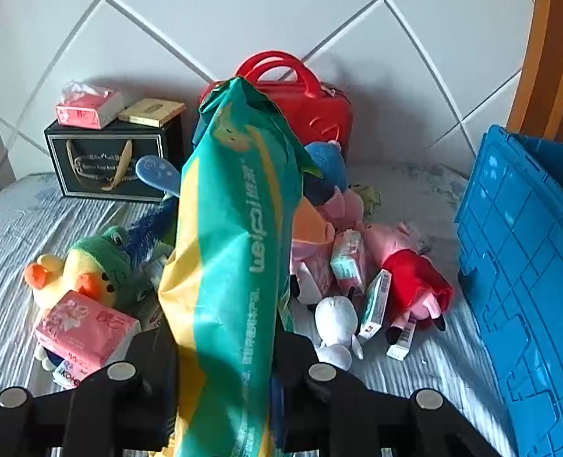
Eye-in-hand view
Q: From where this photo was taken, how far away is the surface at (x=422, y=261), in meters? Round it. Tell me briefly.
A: Roughly 0.56 meters from the viewpoint.
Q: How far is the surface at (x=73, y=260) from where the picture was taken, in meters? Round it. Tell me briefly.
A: The camera is 0.47 meters from the surface at (x=73, y=260).
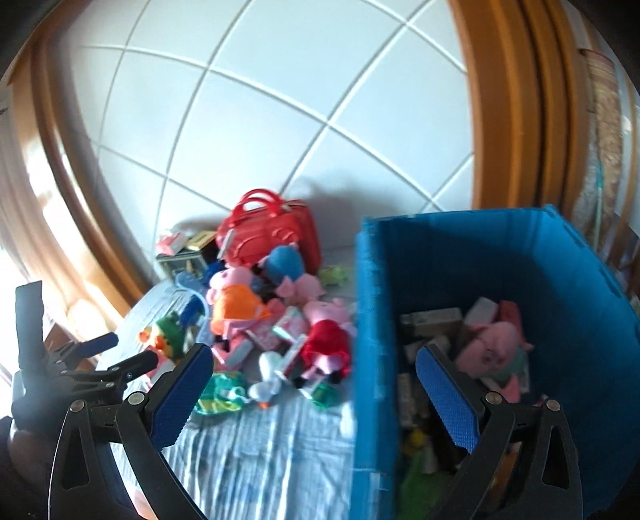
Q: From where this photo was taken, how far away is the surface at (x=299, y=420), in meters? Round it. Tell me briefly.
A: Roughly 0.42 meters from the viewpoint.
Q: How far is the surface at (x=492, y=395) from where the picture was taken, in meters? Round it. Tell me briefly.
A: The camera is 0.06 meters from the surface at (x=492, y=395).
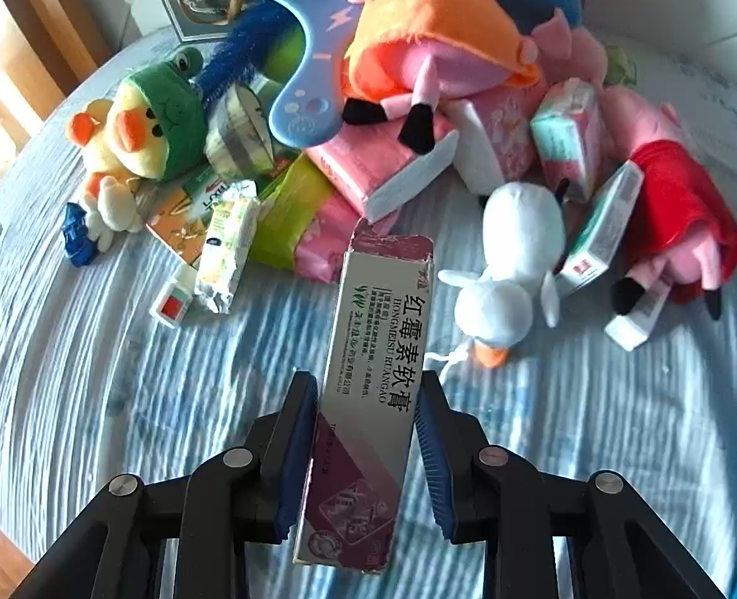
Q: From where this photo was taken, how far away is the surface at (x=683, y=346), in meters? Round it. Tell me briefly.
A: Roughly 0.23 meters from the viewpoint.
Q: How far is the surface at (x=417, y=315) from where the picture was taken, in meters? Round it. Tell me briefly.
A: The camera is 0.11 meters from the surface at (x=417, y=315).
